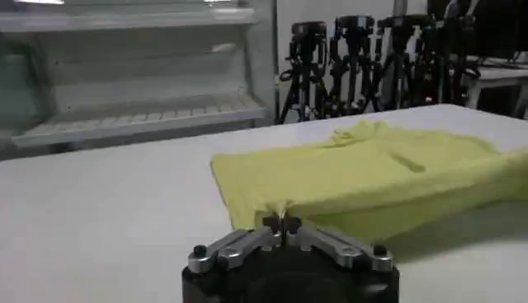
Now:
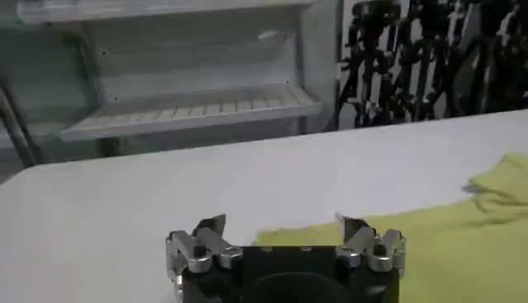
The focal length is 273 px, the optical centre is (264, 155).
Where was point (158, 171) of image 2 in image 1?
[122, 160]
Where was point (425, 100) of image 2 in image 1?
[355, 106]
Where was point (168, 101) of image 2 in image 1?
[124, 109]
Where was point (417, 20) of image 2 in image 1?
[343, 40]
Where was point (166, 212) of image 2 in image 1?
[131, 185]
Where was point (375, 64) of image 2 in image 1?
[312, 75]
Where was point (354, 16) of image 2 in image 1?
[293, 34]
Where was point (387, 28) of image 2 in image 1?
[317, 45]
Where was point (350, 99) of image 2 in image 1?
[294, 105]
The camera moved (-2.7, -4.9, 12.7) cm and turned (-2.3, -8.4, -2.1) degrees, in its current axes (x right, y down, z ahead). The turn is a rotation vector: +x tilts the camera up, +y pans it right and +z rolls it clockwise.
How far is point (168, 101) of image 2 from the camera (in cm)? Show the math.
Same point in image 1: (124, 109)
Lens distortion: small
Corrected for the turn = (124, 109) rotated by (2.3, 8.4, 2.1) degrees = (172, 97)
Parallax in x = 172 - 168 = 4 px, too small to triangulate
Depth by eye: about 113.9 cm
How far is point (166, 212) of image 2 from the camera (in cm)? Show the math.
Same point in image 1: (131, 185)
Lens distortion: small
Corrected for the turn = (131, 185) rotated by (2.3, 8.4, 2.1) degrees = (177, 169)
Parallax in y = 169 - 212 = -43 px
Pixels from centre = 169 - 155 = 14 px
Depth = (focal length * move down - pixels from centre * move ahead) / parallax = (273 * (-4.9) - 14 * 12.7) / (-43) = (-1337.7 - 177.8) / (-43) = -1515.5 / (-43) = 35.2 cm
